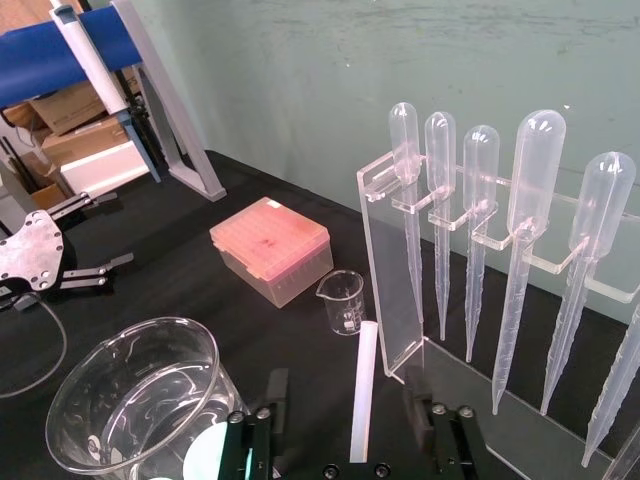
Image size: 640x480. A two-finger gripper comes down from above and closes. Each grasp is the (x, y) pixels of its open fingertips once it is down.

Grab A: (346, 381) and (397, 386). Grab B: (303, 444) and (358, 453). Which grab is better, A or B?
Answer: A

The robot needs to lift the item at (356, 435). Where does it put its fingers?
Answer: [[333, 389], [400, 408]]

